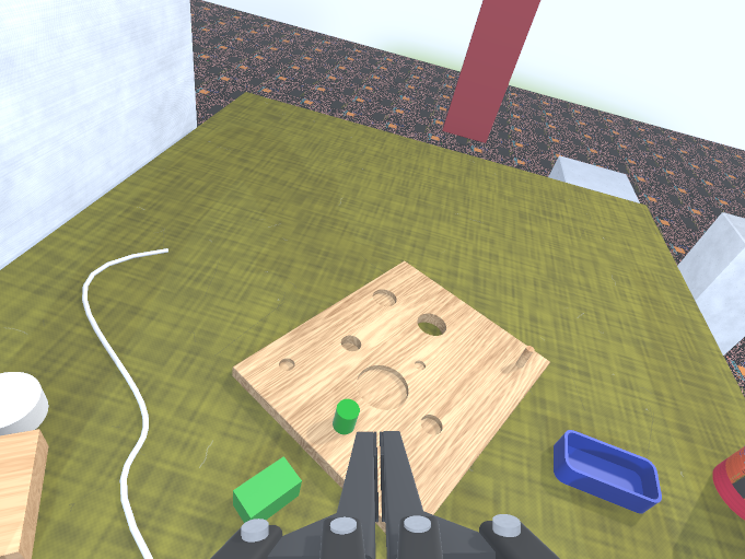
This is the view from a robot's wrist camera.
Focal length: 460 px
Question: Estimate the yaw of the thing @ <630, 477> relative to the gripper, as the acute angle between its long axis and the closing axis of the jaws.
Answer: approximately 19°

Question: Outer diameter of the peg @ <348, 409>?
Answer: approximately 16 millimetres

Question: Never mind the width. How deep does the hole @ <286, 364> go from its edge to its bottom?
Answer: approximately 4 millimetres

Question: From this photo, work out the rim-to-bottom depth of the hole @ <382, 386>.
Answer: approximately 5 millimetres

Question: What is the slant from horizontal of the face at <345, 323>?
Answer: approximately 0°

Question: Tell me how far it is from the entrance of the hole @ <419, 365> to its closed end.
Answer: approximately 3 millimetres

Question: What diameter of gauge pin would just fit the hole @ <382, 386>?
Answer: approximately 41 millimetres

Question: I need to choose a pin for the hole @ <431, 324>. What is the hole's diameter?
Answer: approximately 27 millimetres

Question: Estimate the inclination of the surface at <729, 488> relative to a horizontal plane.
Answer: approximately 90°

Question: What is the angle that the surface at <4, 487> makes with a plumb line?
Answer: approximately 90°

